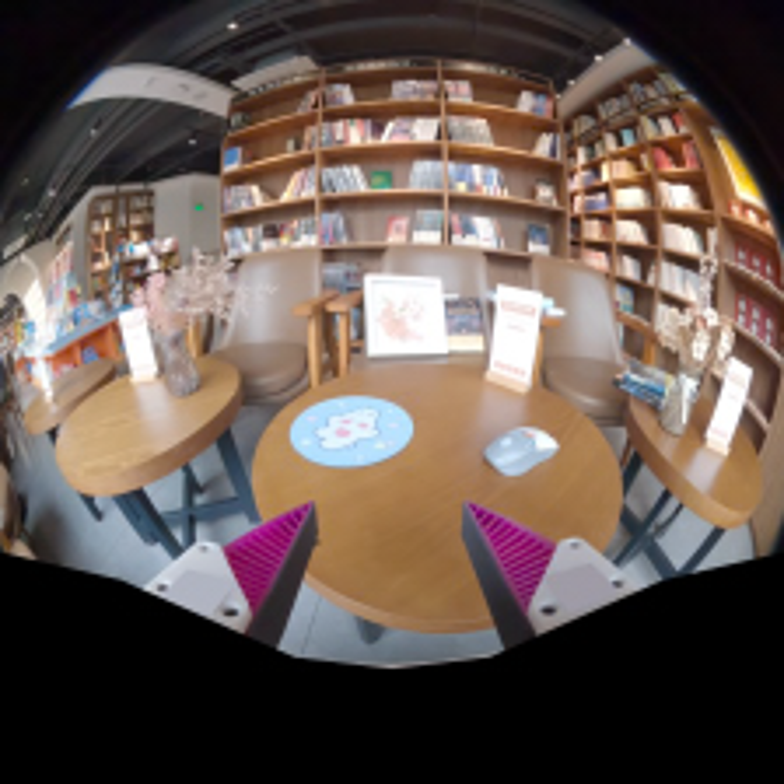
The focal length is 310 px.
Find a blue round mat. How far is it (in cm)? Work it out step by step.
Position in the image: (351, 428)
Opposite edges: (292, 432), (411, 432)
Size in pixels = 411 − 292 = 119 px
Physical size ≈ 19.6 cm
Depth = focal length × physical size / size in pixels = 310 × 19.6 / 119 = 51.1 cm
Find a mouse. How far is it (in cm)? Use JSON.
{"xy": [519, 449], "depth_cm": 40.1}
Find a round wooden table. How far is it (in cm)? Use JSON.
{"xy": [393, 526], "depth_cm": 32.6}
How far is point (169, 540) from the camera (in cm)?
50.0
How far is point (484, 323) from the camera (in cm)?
112.3
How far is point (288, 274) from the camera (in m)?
1.23
